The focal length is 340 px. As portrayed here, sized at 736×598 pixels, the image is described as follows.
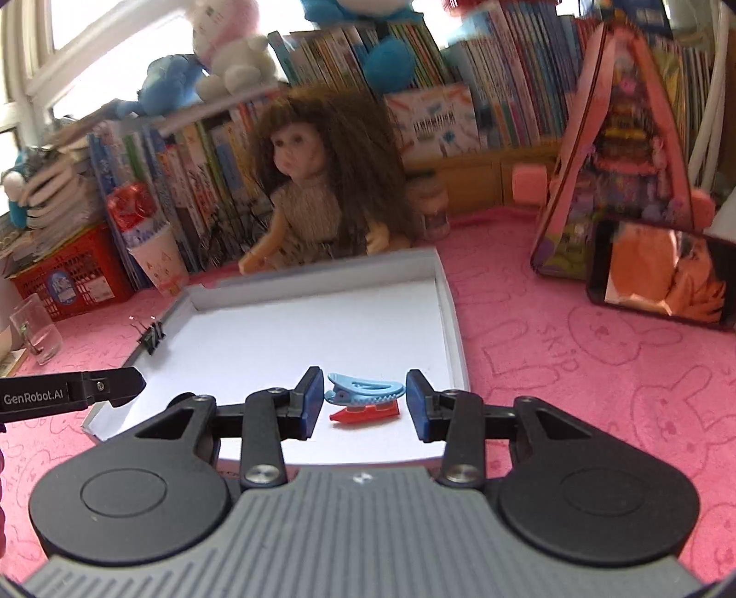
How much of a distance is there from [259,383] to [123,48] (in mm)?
792

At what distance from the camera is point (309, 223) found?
15.91 inches

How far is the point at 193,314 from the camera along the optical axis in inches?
15.35

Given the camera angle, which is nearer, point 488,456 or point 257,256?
point 488,456

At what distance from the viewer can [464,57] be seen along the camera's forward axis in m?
0.373

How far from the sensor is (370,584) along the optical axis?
3.2 centimetres

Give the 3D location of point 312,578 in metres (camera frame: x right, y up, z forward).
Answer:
(-0.007, -0.037, 0.033)

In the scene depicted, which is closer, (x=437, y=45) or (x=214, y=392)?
(x=214, y=392)

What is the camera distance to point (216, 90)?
0.426m

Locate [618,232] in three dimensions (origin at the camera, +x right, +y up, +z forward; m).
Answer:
(0.219, 0.052, 0.232)

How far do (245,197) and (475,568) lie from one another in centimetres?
53.4

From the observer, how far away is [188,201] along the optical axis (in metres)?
0.485

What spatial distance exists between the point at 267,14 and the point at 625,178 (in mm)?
587

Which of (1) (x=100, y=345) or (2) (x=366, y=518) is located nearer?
(2) (x=366, y=518)

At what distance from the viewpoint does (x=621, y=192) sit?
0.784 feet

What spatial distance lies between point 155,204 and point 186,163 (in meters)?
0.084

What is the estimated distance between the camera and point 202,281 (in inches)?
19.11

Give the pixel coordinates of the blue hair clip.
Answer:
(366,388)
